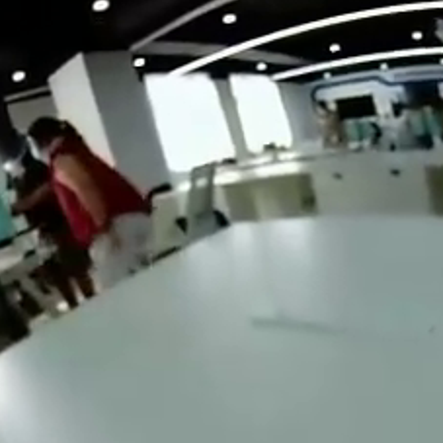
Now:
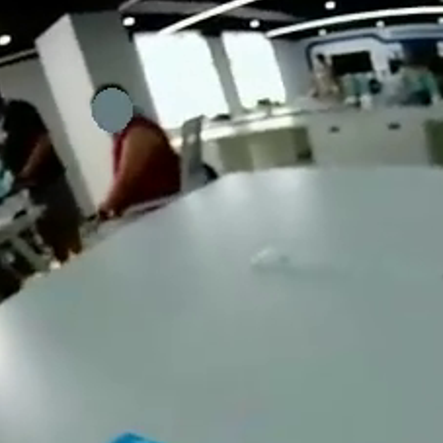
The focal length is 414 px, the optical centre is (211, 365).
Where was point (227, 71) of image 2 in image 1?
[234, 114]
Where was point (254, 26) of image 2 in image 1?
[261, 69]
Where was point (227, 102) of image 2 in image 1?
[233, 146]
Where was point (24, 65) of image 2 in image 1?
[37, 102]
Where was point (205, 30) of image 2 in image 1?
[214, 72]
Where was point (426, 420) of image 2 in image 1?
out of view
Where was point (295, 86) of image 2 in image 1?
[301, 130]
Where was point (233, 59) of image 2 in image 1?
[240, 102]
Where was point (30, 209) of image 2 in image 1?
[39, 250]
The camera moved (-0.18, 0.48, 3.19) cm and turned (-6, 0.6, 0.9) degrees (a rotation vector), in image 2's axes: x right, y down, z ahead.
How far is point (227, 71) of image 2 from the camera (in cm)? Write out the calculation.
Match in image 1: (234, 114)
Lens distortion: too large to triangulate
Estimated depth ≈ 487.0 cm
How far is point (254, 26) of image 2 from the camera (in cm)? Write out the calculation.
Match in image 1: (261, 69)
Lens distortion: too large to triangulate
Estimated depth ≈ 468.2 cm
